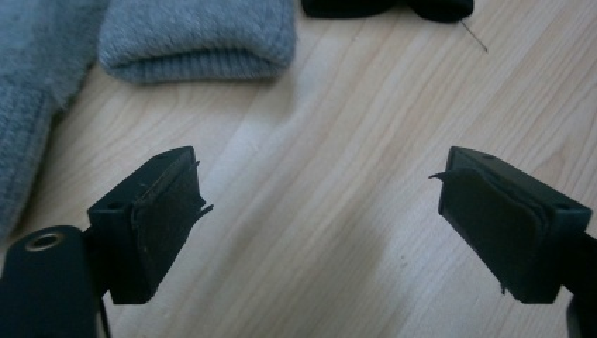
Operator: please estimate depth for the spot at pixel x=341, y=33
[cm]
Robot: Somewhere near 16 cm.
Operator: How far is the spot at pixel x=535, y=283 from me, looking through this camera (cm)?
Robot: About 7 cm from the camera.
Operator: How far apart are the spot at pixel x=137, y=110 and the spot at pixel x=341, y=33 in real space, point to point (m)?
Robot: 0.11 m or so.
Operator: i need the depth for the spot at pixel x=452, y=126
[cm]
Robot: It's roughly 15 cm from the lens.
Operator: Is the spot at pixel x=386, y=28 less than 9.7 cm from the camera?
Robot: no
